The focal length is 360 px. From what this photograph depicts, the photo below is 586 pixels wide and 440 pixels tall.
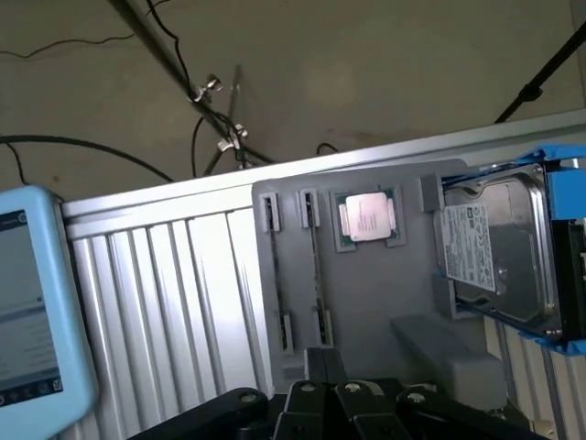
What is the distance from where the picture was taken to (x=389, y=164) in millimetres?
352

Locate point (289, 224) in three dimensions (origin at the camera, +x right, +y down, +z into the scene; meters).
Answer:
(-0.002, 0.000, 0.340)

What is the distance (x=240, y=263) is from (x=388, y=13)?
118.2cm

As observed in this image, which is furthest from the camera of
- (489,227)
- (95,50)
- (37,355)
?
(95,50)

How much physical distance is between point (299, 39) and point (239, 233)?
1040 mm

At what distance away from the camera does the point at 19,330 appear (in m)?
0.312

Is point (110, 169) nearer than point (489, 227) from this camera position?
No

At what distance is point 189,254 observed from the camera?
348 mm

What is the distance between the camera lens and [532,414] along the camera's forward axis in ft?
1.139

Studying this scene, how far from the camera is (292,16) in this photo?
1187 millimetres

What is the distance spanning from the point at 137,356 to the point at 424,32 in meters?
1.285

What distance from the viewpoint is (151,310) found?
0.346 m

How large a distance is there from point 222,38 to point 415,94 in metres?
0.663

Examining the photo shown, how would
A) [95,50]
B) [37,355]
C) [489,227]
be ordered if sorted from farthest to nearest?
[95,50] → [37,355] → [489,227]

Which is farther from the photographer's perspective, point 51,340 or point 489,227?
point 51,340

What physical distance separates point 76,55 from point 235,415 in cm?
141.6

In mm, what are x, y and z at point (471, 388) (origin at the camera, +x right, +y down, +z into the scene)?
(102, 94, 204)

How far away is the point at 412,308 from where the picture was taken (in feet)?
1.122

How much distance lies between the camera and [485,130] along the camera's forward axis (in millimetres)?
354

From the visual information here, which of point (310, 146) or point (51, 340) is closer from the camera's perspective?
point (51, 340)

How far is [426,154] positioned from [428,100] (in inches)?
37.48

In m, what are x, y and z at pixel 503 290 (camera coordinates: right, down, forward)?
(0.140, 0.044, 0.237)

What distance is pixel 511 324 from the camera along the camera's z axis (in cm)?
23.8
